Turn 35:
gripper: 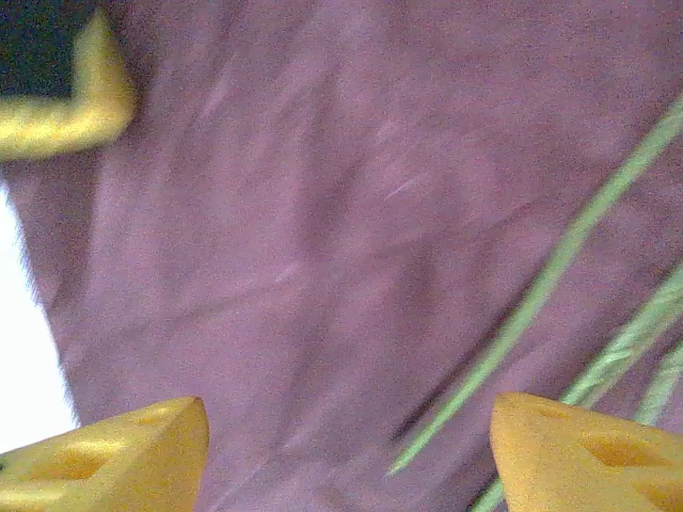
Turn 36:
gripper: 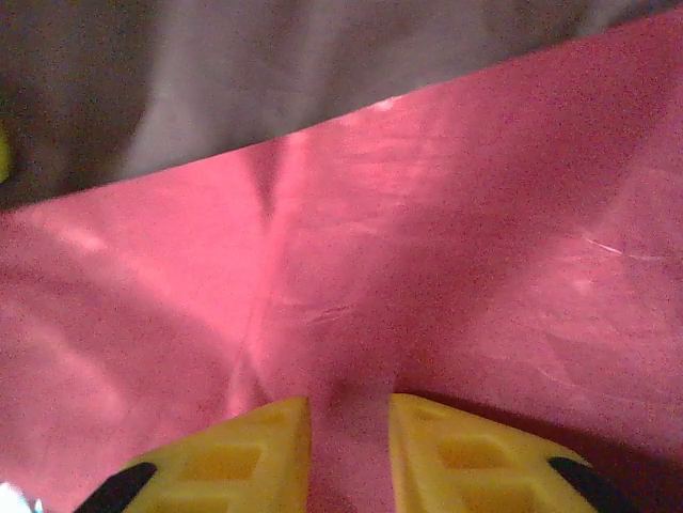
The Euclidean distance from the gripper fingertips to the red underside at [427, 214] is 4.8cm.
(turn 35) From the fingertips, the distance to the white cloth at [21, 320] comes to 20.2cm.
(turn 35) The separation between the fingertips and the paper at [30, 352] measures 19.9cm.
